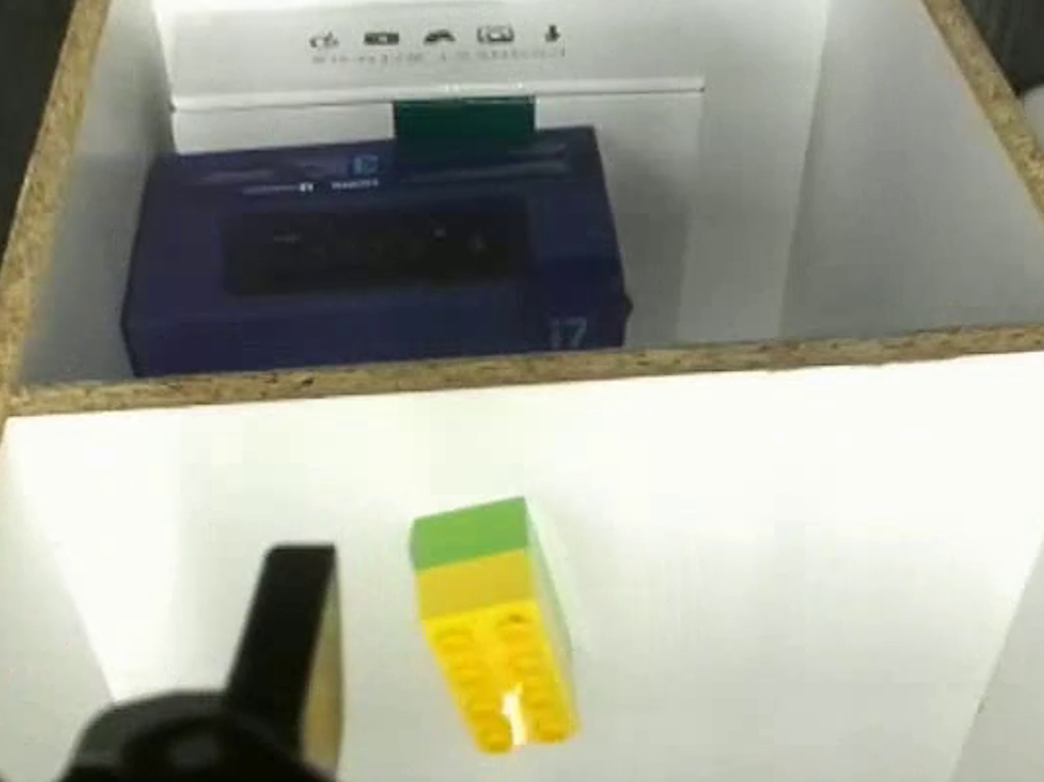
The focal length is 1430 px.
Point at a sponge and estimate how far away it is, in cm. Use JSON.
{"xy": [501, 628], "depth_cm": 36.4}
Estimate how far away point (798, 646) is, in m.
0.448
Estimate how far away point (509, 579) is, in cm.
36.9
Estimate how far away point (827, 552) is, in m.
0.418
